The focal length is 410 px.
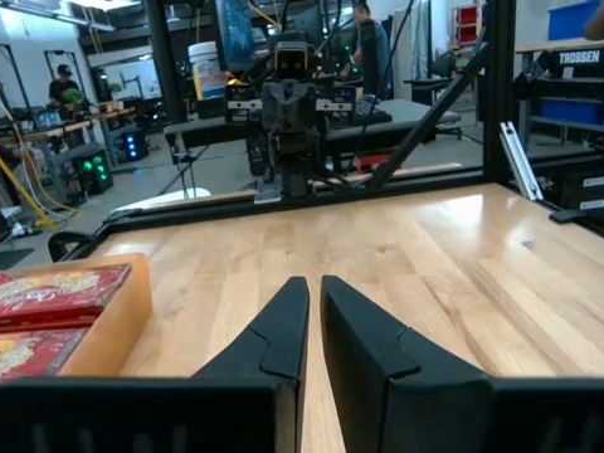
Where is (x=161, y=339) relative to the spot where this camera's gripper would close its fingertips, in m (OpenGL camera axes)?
(-0.149, -0.097, -0.303)

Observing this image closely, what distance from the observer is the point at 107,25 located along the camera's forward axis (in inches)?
196.54

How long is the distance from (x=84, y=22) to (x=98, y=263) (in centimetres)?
565.1

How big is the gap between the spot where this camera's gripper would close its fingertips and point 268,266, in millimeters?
438

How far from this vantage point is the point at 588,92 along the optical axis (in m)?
0.777

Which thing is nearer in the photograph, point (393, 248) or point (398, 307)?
point (398, 307)

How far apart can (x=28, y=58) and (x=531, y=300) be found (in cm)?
575.0

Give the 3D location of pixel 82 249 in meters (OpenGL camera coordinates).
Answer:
(-0.360, -0.038, -0.643)

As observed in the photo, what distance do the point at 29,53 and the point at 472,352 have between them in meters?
5.797

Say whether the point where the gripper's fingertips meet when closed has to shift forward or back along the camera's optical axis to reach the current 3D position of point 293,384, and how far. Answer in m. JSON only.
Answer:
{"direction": "back", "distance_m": 0.052}

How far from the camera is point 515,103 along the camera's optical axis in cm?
70.6

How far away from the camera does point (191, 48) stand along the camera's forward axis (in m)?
1.253

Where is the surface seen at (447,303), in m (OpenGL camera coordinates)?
(0.145, -0.078, -0.416)

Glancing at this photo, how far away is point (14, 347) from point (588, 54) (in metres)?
1.003

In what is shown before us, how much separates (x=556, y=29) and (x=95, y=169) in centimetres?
456.1

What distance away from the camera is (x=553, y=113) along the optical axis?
10.423ft

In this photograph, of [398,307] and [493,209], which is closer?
[398,307]

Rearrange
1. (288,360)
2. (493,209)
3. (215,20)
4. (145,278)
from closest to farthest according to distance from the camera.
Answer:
(288,360) → (145,278) → (493,209) → (215,20)

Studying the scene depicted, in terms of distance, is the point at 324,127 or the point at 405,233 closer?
the point at 405,233

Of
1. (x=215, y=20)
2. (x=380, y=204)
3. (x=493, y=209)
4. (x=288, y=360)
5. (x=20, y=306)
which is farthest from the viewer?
(x=215, y=20)

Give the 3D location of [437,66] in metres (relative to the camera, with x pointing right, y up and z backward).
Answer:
(1.637, 1.951, -5.059)

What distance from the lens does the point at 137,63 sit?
16.859 ft

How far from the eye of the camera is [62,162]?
4245 mm

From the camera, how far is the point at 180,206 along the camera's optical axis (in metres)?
0.798

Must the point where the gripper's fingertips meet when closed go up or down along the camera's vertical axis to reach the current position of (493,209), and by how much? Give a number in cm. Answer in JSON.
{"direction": "up", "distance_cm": 4.6}

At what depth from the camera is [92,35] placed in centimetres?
487.4

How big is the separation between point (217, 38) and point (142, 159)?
509.4cm
